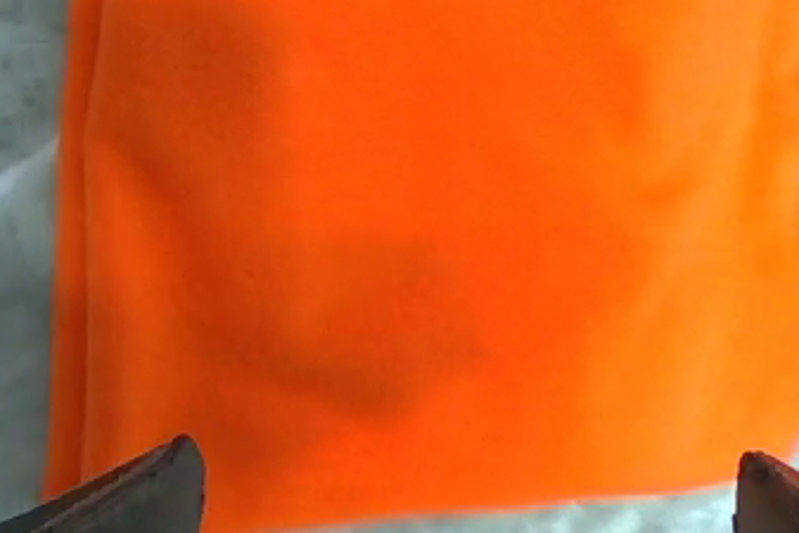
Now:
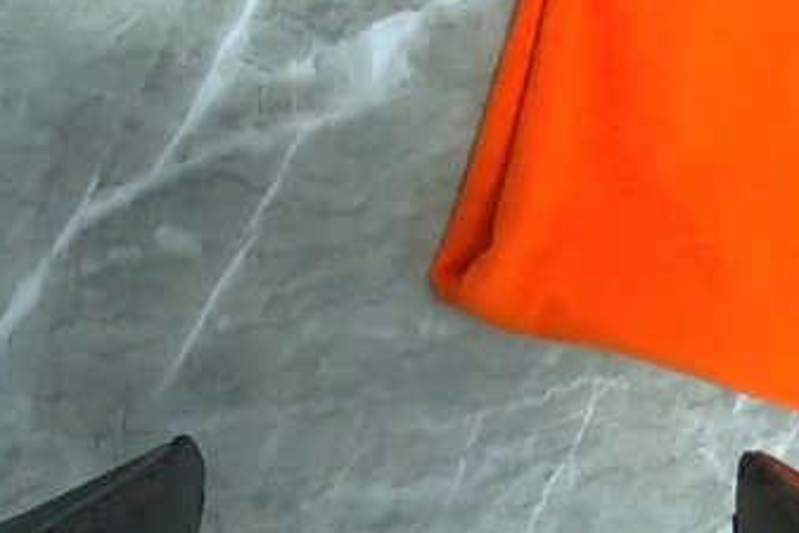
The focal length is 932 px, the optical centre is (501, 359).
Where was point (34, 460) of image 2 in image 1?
out of view
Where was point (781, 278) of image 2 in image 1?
[496, 393]
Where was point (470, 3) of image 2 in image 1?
out of view
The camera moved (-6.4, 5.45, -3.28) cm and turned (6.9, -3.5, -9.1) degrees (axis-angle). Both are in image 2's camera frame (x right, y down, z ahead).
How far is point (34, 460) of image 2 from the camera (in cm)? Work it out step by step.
In image 1: out of view, so can't triangulate
Depth by eye ~ 17.4 cm
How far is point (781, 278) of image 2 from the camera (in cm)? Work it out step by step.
In image 1: (496, 393)
Lens distortion: small
Corrected for the turn = (496, 393) rotated by (-6.9, 3.5, 9.1) degrees = (539, 509)
Parallax in x = 539 - 781 = -242 px
Pixels from centre = 539 - 501 = 38 px
Depth = (focal length * move right - pixels from centre * move ahead) / parallax = (932 * (-6.4) - 38 * (-3.28)) / (-242) = (-5964.8 - (-124.64)) / (-242) = -5840.16 / (-242) = 24.1 cm
